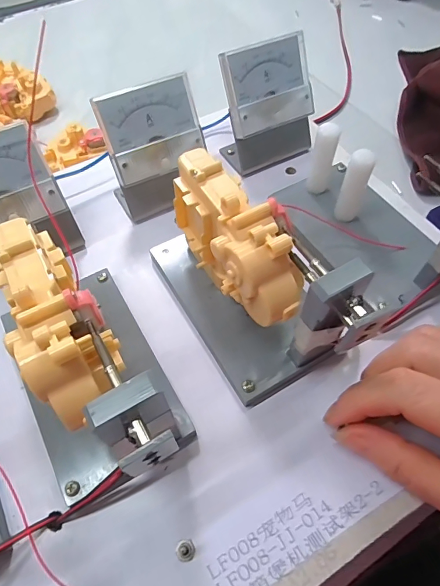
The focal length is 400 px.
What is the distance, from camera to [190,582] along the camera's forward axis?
0.180 metres

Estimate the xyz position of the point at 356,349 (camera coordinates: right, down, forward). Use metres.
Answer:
(0.081, 0.033, 0.239)

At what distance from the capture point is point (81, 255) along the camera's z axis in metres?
0.277

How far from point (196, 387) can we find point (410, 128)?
0.385 m

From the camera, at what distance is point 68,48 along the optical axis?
1.777ft

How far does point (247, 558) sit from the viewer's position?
0.608 ft

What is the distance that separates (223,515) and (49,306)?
128 mm

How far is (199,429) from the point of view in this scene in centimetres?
21.6

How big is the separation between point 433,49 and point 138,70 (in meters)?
0.388

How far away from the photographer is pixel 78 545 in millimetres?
188

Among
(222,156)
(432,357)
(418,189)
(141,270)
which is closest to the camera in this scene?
(432,357)

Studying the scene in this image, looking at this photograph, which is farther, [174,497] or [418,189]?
[418,189]

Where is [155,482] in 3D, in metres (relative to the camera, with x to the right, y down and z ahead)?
(-0.032, 0.095, 0.202)

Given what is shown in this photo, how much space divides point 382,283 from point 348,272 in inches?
3.69

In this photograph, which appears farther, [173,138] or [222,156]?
[222,156]

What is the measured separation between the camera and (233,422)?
0.716ft

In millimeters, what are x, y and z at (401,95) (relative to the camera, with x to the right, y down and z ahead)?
(208, -226, 463)

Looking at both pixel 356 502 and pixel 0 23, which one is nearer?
pixel 356 502

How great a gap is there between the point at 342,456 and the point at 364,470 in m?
0.012

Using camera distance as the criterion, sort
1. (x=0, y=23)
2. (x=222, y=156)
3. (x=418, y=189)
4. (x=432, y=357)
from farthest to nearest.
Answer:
(x=0, y=23), (x=418, y=189), (x=222, y=156), (x=432, y=357)

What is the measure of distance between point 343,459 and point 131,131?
0.764 ft

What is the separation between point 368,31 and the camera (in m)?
0.572

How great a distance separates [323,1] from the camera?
608 millimetres
